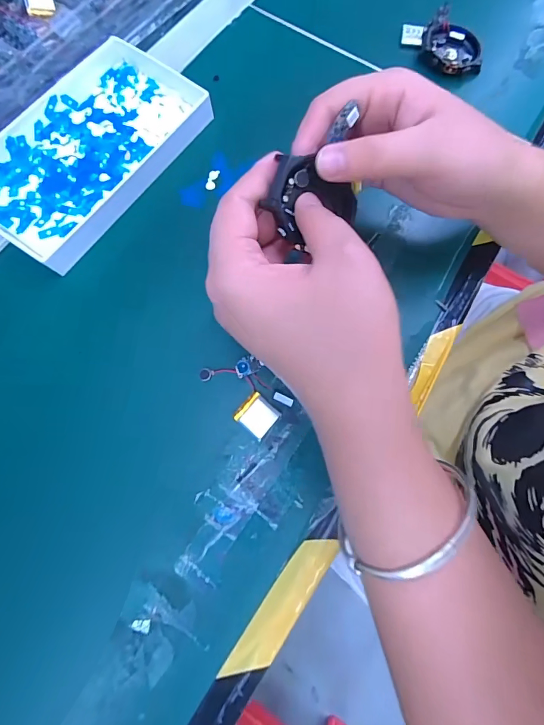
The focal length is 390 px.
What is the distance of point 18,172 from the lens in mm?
289

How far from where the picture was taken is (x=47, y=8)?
0.269 metres

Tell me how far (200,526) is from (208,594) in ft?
0.112

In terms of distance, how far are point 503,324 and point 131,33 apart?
0.439 m

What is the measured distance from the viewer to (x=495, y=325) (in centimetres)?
38.3

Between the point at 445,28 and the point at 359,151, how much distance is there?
25.2cm

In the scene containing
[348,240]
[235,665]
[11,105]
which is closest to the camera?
[348,240]

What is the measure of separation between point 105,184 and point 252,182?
0.174 meters

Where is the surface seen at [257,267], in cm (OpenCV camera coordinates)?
(-0.5, -4.1, 15.4)

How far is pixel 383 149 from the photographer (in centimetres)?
16.3

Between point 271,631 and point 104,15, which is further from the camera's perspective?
point 104,15

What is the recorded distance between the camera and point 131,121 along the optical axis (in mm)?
288

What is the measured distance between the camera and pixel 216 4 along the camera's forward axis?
31.2 centimetres

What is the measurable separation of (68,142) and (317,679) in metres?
1.086

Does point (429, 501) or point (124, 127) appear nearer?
point (429, 501)

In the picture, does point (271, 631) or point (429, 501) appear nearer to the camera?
point (429, 501)

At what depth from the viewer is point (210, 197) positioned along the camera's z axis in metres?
0.285

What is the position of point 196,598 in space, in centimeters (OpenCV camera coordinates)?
(-4.0, 12.3, 24.7)

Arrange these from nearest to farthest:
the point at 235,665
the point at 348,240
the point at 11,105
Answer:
the point at 348,240 < the point at 235,665 < the point at 11,105

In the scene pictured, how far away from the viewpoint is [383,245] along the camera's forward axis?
0.271m

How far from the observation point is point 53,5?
26.9 centimetres

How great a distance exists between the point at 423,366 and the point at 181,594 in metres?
0.194

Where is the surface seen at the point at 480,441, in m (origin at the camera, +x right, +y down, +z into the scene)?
(0.141, 0.047, 0.269)
